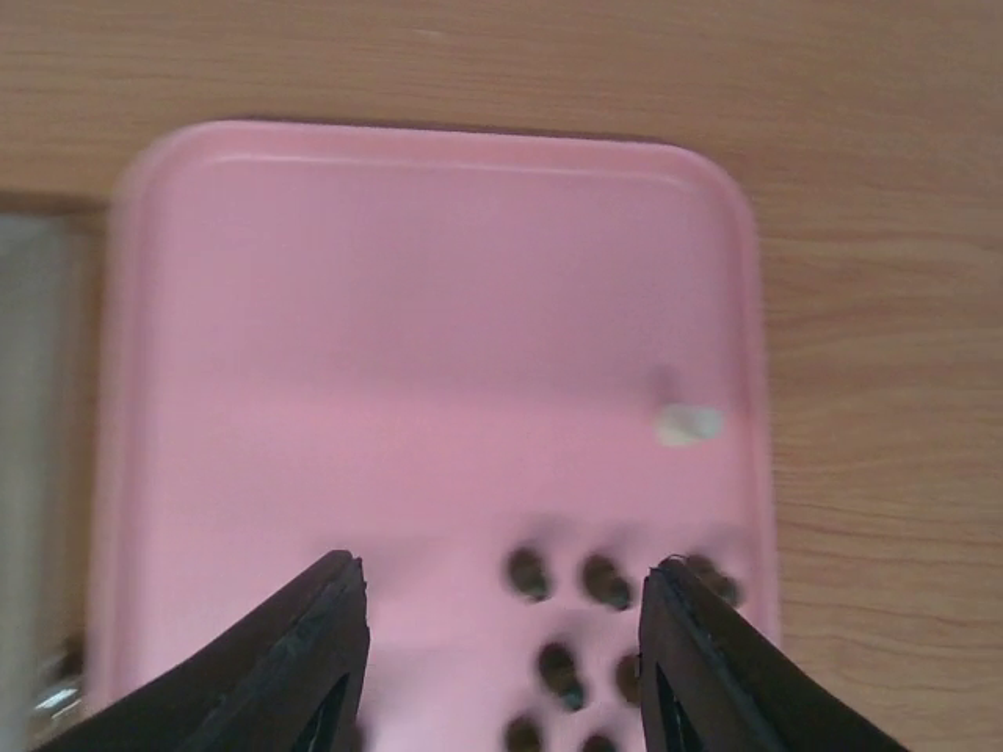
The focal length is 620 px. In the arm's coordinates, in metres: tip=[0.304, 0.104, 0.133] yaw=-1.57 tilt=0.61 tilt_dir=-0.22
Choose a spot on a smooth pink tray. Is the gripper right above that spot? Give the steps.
Smooth pink tray: at (401, 348)
Spot straight below the gripper: (459, 519)
Error right in the picture: about -0.022 m
Error up in the picture: about 0.059 m
Picture right, in the arm's axes = (cos(yaw), sin(yaw)) = (cos(-1.57), sin(-1.57)) = (0.001, -1.000)
Picture up, in the arm's axes = (-sin(yaw), cos(yaw)) = (1.000, 0.001)
Move = error right * picture right + error up * picture up = -0.022 * (0.001, -1.000) + 0.059 * (1.000, 0.001) = (0.059, 0.022) m
Goal = tip + move = (0.304, 0.104) + (0.059, 0.022) = (0.363, 0.126) m
Length of the move = sqrt(0.059^2 + 0.022^2) = 0.063 m
Lined up (within 0.02 m)? 0.063 >= 0.02, so no
